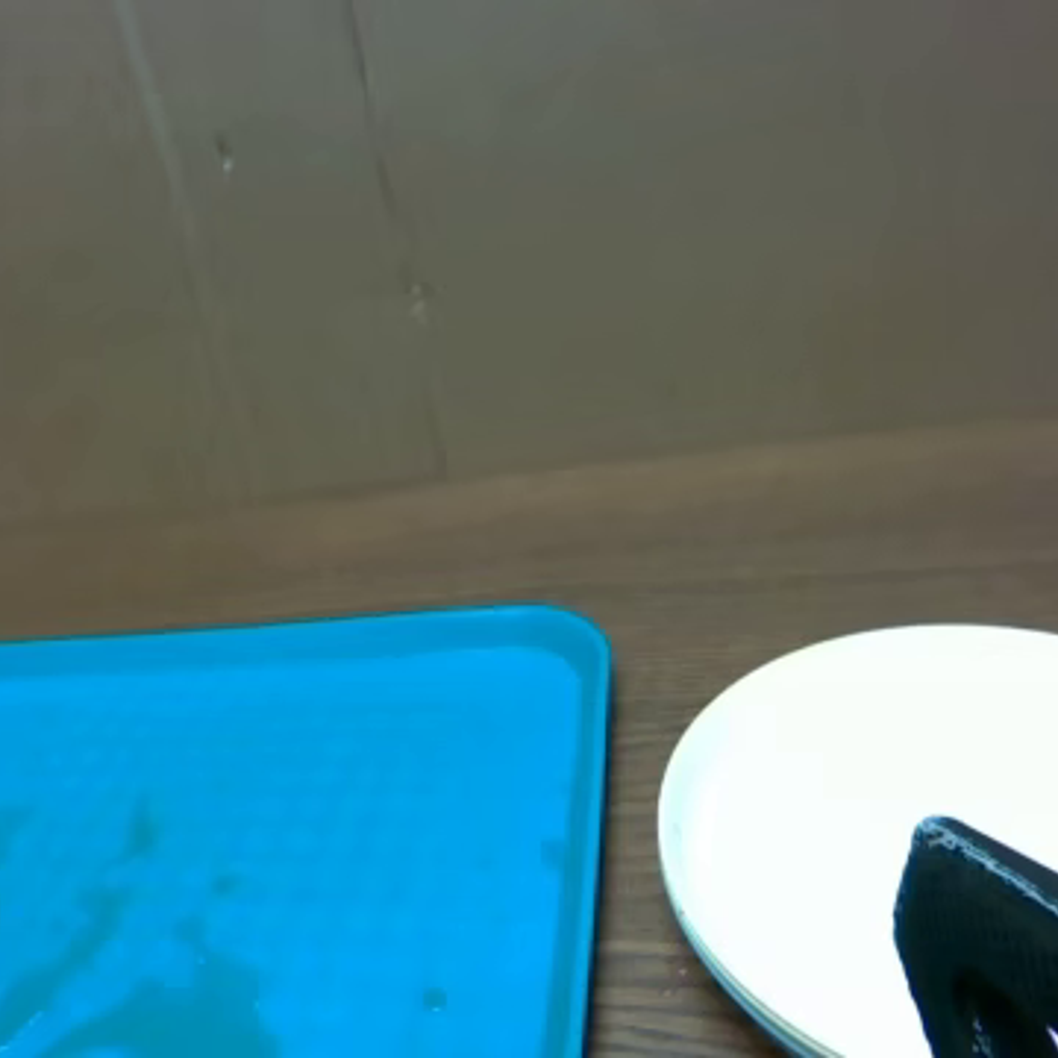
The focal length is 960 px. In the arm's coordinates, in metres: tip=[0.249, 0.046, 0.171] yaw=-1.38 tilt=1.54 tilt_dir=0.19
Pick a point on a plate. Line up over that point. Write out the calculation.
Plate: pixel (1006, 794)
Where the gripper would land: below the picture
Error right in the picture ≈ 0.152 m
Error up in the picture ≈ 0.168 m
Picture right, in the arm's axes = (cos(yaw), sin(yaw)) = (cos(-1.38), sin(-1.38)) = (0.190, -0.982)
Picture up, in the arm's axes = (-sin(yaw), cos(yaw)) = (0.982, 0.190)
Move = error right * picture right + error up * picture up = 0.152 * (0.190, -0.982) + 0.168 * (0.982, 0.190) = (0.194, -0.117) m
New position = tip + move = (0.249, 0.046) + (0.194, -0.117) = (0.443, -0.071) m
Distance to move = sqrt(0.194^2 + (-0.117)^2) = 0.227 m
Lined up to begin with (within 0.02 m)? 0.227 >= 0.02, so no
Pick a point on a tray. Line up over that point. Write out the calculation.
Tray: pixel (242, 768)
Where the gripper would land: below the picture
Error right in the picture ≈ -0.125 m
Error up in the picture ≈ 0.252 m
Picture right, in the arm's axes = (cos(yaw), sin(yaw)) = (cos(-1.38), sin(-1.38)) = (0.190, -0.982)
Picture up, in the arm's axes = (-sin(yaw), cos(yaw)) = (0.982, 0.190)
Move = error right * picture right + error up * picture up = -0.125 * (0.190, -0.982) + 0.252 * (0.982, 0.190) = (0.224, 0.171) m
New position = tip + move = (0.249, 0.046) + (0.224, 0.171) = (0.473, 0.217) m
Distance to move = sqrt(0.224^2 + 0.171^2) = 0.282 m
Lined up to begin with (within 0.02 m)? 0.282 >= 0.02, so no
